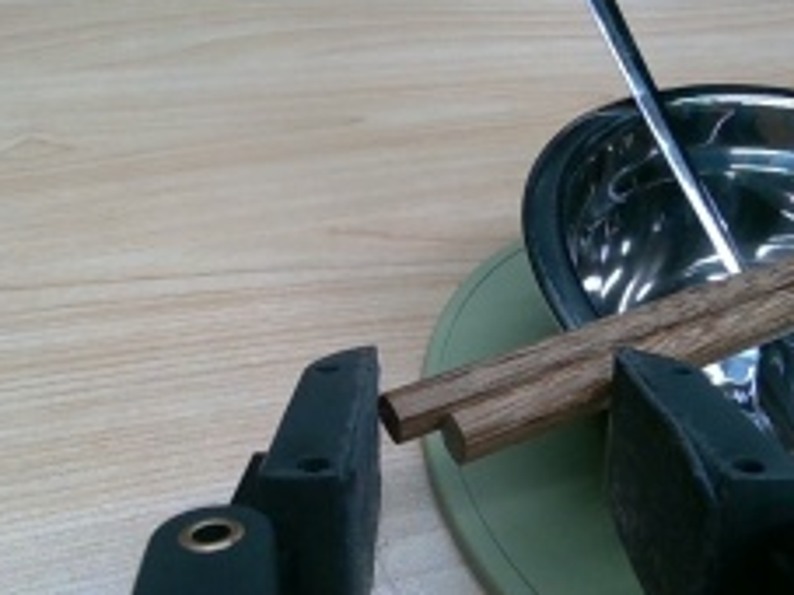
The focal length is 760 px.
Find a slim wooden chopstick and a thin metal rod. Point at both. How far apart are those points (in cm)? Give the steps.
Slim wooden chopstick: pixel (494, 400), depth ~ 9.7 cm
Thin metal rod: pixel (669, 148), depth ~ 17.0 cm
Gap in the image plane ~ 7.2 cm
Depth gap = 17.0 - 9.7 = 7.3 cm
Distance = sqrt(gap in the image plane**2 + depth gap**2) = sqrt(7.2**2 + 7.3**2) = 10.3 cm
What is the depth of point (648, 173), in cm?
17.3
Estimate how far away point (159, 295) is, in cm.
18.8
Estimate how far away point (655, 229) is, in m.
0.17
